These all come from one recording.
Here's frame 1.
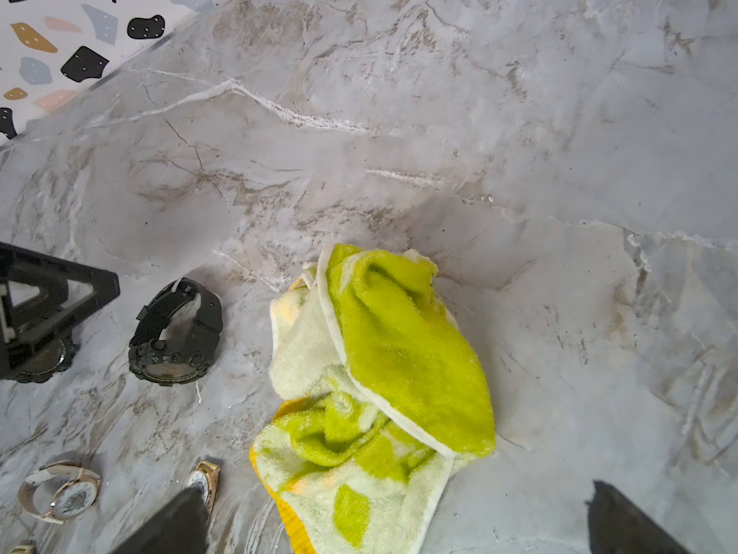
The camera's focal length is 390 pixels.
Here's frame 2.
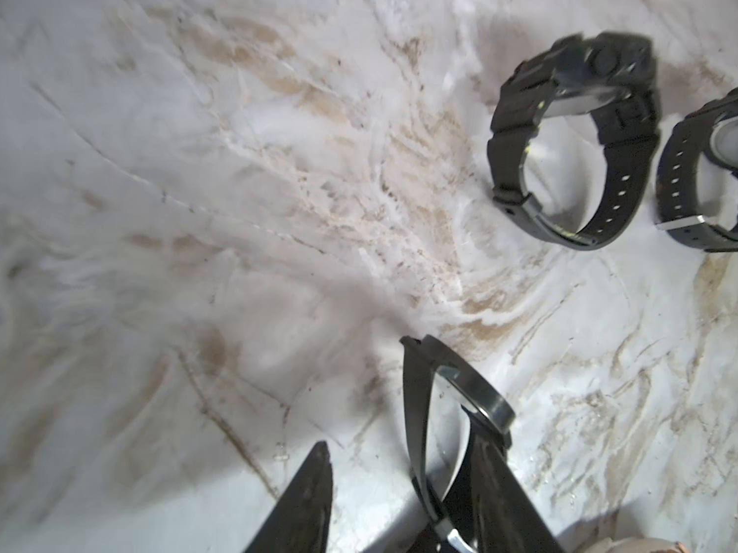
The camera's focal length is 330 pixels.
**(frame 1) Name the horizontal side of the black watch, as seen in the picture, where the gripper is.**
Right.

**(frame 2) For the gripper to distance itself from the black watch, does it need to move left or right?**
Left.

